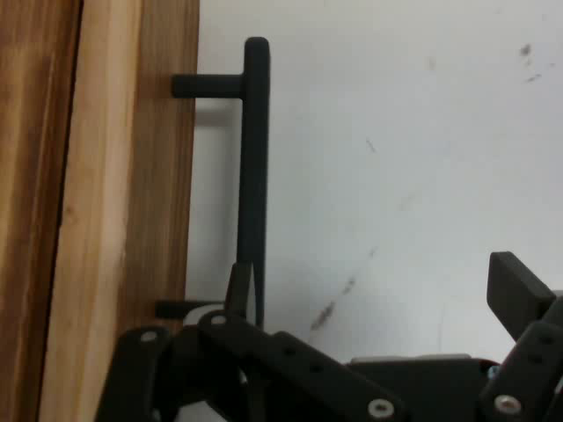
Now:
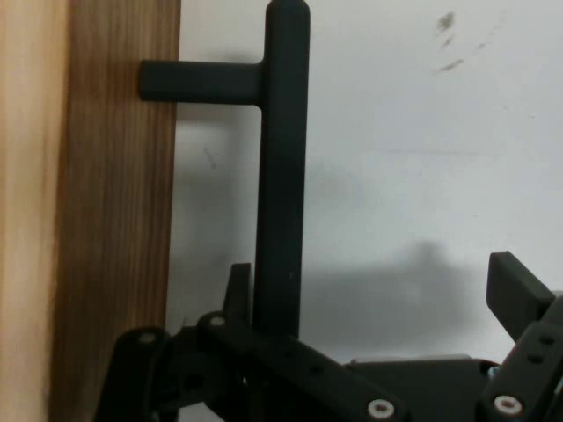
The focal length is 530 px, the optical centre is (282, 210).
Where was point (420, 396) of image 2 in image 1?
on the gripper
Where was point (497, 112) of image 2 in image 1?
out of view
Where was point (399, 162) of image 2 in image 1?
[507, 144]
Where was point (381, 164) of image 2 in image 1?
[494, 146]
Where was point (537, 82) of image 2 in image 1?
out of view
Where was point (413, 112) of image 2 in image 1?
[514, 111]
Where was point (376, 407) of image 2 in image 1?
on the gripper
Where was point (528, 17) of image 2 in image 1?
out of view
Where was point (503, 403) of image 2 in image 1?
on the gripper
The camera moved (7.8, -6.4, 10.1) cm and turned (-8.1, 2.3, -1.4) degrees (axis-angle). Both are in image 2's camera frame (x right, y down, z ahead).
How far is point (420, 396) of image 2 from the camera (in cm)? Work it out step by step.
Same point in image 1: it moves with the camera, so can't triangulate
Estimated depth ≈ 10.6 cm
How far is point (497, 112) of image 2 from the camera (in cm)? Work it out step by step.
Same point in image 1: out of view, so can't triangulate
Estimated depth ≈ 22.9 cm
